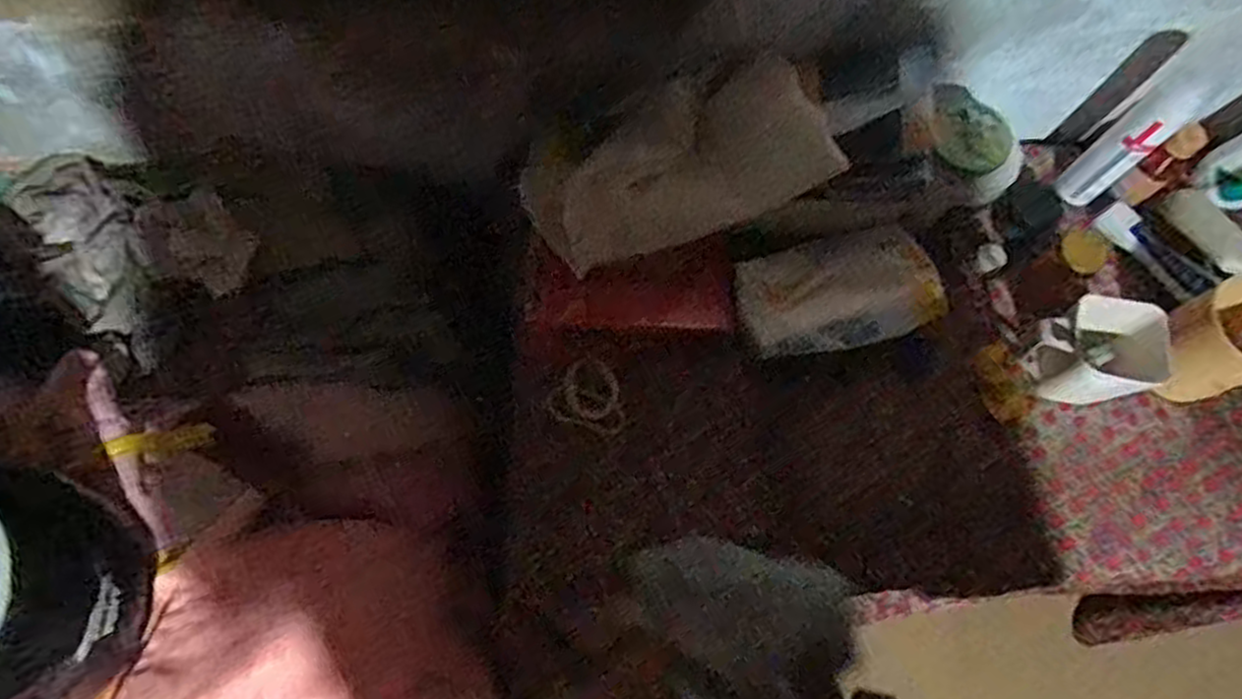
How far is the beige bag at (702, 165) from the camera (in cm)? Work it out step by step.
Endpoints: (534, 227), (817, 103)
Actual size ≈ 27.3 cm
Size in the image = √((817 − 534)² + (227 − 103)²) = 309 px
Focal length ≈ 760 px
Distance from the camera = focal length × actual size / size in the image = 760 × 27.3 / 309 = 67.1 cm
